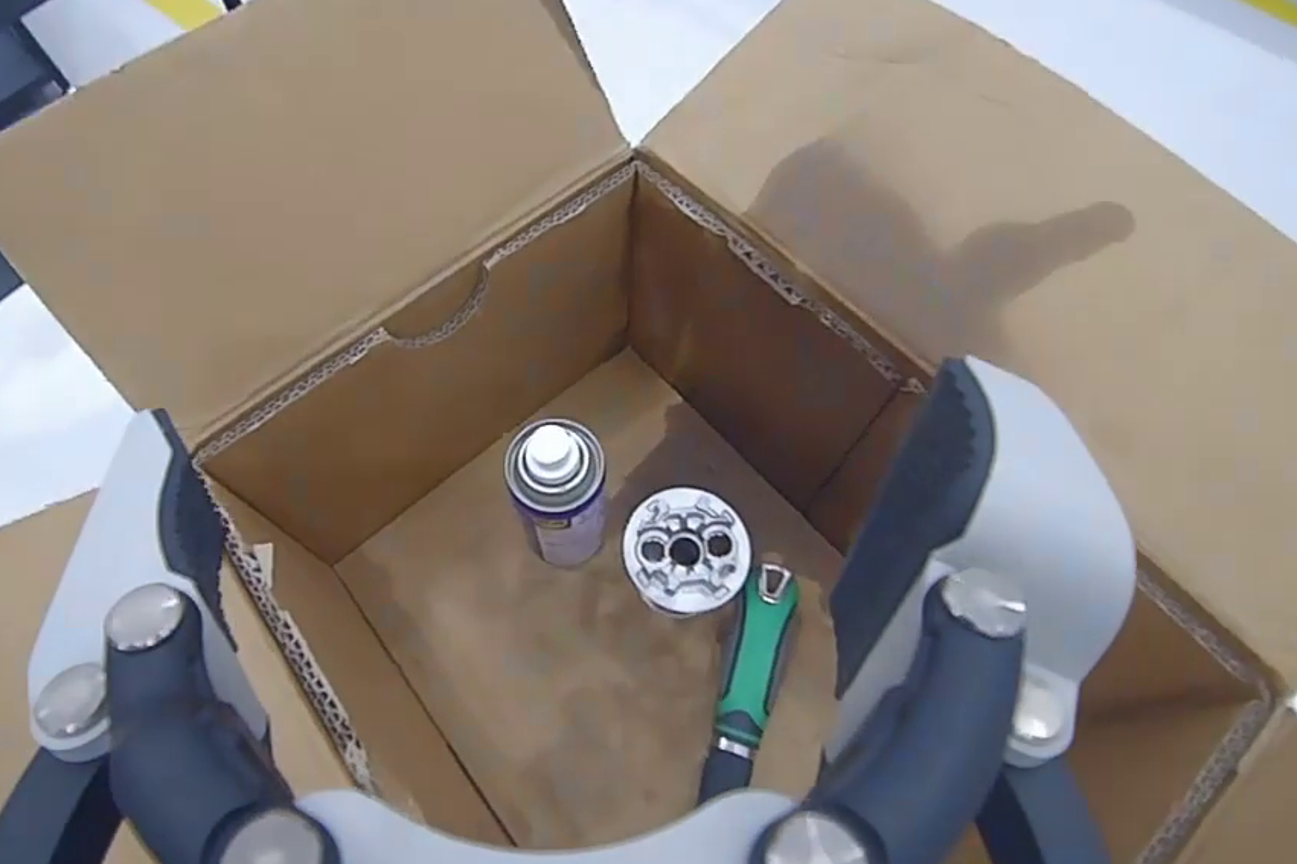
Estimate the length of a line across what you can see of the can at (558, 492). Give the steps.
Actual size ≈ 4.0 cm
Opposite edges: (510, 494), (605, 491)
Apparent size = sqrt((605 - 510)^2 + (494 - 491)^2) = 95 px
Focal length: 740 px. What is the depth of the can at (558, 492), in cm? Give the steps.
Distance from the camera = focal length * actual size / apparent size = 740 * 4.0 / 95 = 31.2 cm
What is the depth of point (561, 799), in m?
0.333
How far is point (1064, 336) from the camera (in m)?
0.249
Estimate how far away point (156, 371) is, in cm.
25.8
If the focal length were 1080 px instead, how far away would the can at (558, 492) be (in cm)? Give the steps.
Distance from the camera = focal length * actual size / apparent size = 1080 * 4.0 / 95 = 45.5 cm
